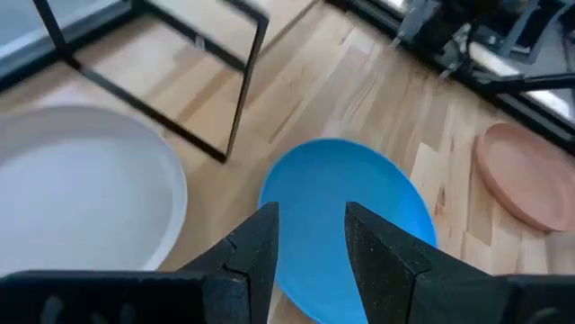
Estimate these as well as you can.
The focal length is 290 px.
pixel (181,222) z distance from camera = 25.1 cm
farther from lens, pixel (449,139) or the grey-white plate at (81,198) = pixel (449,139)
farther object (the blue plate at (314,198) | pixel (500,100)) = pixel (500,100)
